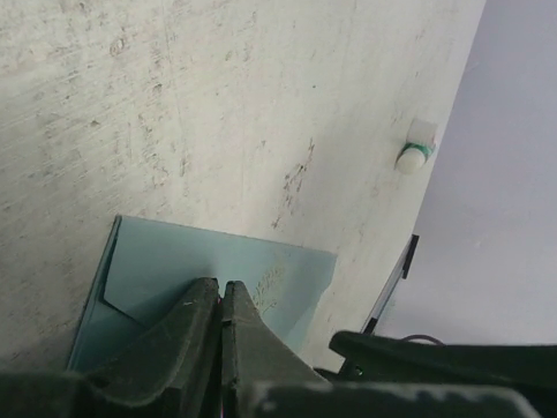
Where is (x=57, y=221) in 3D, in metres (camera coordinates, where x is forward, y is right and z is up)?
(0.085, -0.039, -0.002)

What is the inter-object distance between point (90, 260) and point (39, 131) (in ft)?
0.103

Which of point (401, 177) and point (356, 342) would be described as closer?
point (356, 342)

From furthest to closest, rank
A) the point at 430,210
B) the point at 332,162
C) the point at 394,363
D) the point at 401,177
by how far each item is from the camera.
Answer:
the point at 430,210 → the point at 401,177 → the point at 332,162 → the point at 394,363

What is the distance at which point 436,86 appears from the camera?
18.12 inches

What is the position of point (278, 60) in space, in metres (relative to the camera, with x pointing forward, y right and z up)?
(0.147, 0.000, 0.043)

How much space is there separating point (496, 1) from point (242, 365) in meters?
0.690

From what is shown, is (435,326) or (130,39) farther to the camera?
(435,326)

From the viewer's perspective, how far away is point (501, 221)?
780mm

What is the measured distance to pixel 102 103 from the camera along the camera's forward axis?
86mm

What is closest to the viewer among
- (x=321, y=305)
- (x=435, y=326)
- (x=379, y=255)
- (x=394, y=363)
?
(x=394, y=363)

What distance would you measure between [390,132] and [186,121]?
9.81 inches

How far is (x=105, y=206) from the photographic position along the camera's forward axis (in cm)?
9.6

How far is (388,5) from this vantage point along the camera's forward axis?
0.759 feet

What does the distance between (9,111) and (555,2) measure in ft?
2.308

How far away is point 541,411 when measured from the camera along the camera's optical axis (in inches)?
7.54

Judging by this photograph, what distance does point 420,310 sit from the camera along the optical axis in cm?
92.5

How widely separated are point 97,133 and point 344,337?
0.554 feet

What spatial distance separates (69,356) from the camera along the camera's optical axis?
0.101m

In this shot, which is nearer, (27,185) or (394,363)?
(27,185)

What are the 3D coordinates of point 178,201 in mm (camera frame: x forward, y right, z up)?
(120, -25, 2)

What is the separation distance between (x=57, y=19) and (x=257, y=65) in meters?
0.070

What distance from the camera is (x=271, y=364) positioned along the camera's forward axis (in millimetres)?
82
